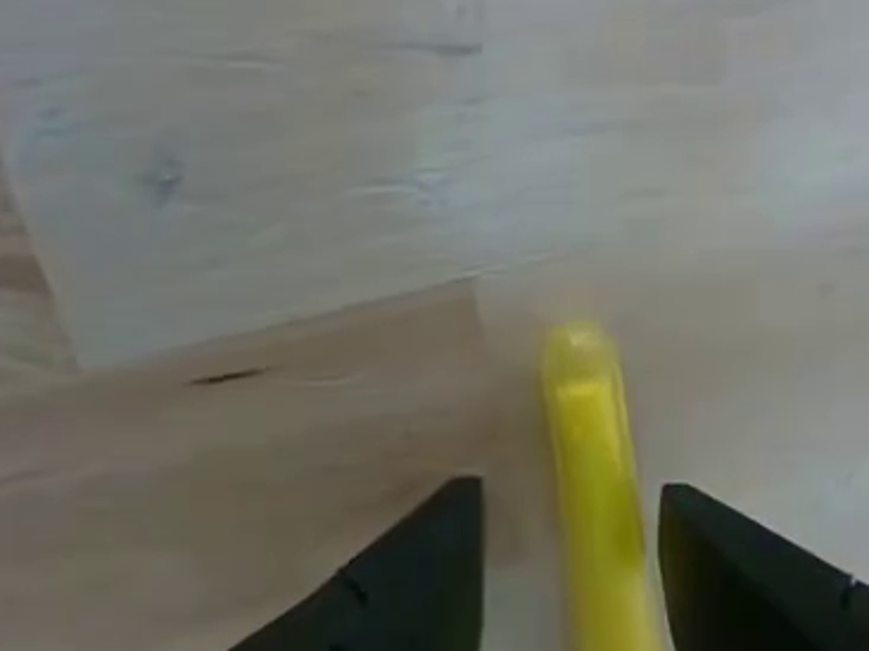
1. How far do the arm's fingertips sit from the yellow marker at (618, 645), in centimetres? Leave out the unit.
2.0
